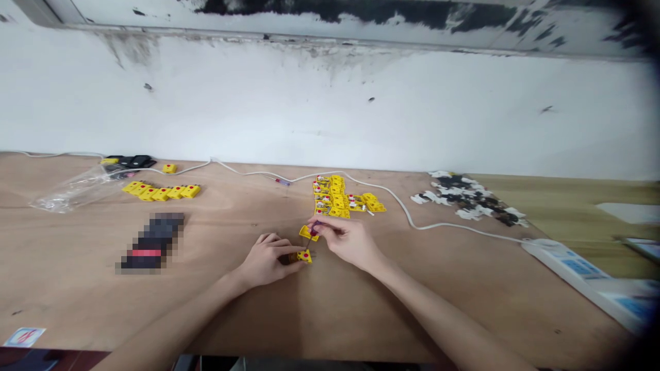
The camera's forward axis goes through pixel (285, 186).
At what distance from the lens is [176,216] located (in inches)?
17.34

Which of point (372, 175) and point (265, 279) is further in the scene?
point (372, 175)

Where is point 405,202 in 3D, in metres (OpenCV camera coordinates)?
(0.379, 0.068, 0.514)

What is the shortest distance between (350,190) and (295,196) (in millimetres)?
191

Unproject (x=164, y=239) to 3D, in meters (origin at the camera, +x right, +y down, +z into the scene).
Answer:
(-0.305, 0.179, 0.414)

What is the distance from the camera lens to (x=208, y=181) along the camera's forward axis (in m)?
0.56

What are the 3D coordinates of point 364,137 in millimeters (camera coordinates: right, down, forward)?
(256, -206, 523)

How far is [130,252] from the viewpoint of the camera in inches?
14.19

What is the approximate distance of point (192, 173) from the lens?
59.2 centimetres

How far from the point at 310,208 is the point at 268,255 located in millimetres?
211

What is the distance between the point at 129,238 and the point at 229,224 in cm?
20.9

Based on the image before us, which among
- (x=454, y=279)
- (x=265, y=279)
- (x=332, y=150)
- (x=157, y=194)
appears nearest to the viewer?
(x=265, y=279)

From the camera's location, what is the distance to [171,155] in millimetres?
630

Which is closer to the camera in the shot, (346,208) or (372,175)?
(346,208)

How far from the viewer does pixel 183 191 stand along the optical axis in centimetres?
49.9

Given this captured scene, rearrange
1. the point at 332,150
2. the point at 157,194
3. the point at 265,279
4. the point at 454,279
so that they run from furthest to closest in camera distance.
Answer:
1. the point at 332,150
2. the point at 157,194
3. the point at 454,279
4. the point at 265,279

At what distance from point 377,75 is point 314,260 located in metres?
0.57

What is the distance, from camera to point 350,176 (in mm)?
598

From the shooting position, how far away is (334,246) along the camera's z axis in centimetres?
26.6

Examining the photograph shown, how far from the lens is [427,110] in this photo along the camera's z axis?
433 mm

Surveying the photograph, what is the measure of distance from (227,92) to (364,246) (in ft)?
1.75

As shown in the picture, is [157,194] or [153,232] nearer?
[153,232]

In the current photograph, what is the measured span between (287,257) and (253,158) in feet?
1.46
